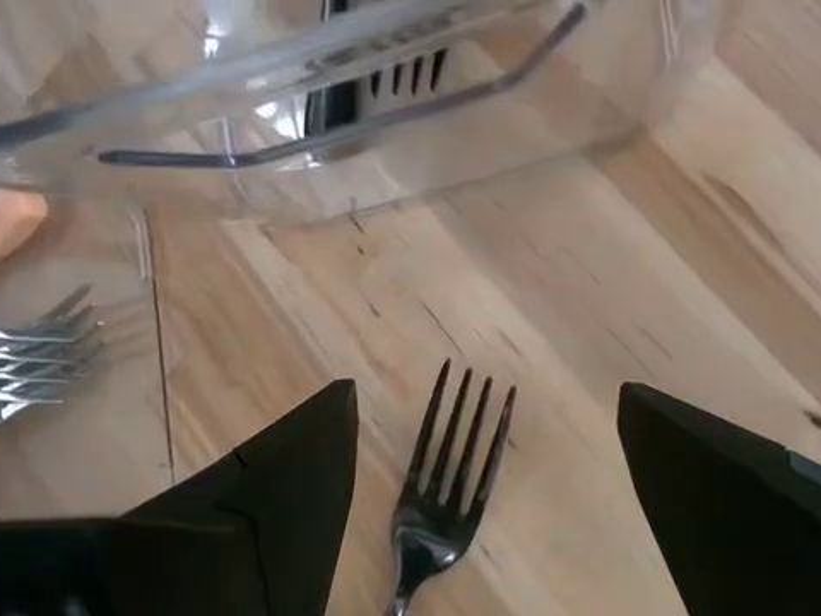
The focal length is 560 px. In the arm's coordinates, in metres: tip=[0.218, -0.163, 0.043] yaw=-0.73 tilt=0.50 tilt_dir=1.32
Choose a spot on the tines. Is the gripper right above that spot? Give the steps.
Tines: at (454, 435)
Going straight down, the gripper lands at: (531, 385)
Error right in the picture ≈ -0.023 m
Error up in the picture ≈ -0.014 m
Picture right, in the arm's axes = (cos(yaw), sin(yaw)) = (cos(-0.73), sin(-0.73)) = (0.745, -0.667)
Picture up, in the arm's axes = (-sin(yaw), cos(yaw)) = (0.667, 0.745)
Move = error right · picture right + error up · picture up = -0.023 · (0.745, -0.667) + (-0.014) · (0.667, 0.745) = (-0.026, 0.005) m
Target = tip + move = (0.218, -0.163) + (-0.026, 0.005) = (0.192, -0.158) m
Distance to move = √((-0.026)² + 0.005²) = 0.026 m
Lined up (within 0.02 m)? 0.026 ≥ 0.02, so no
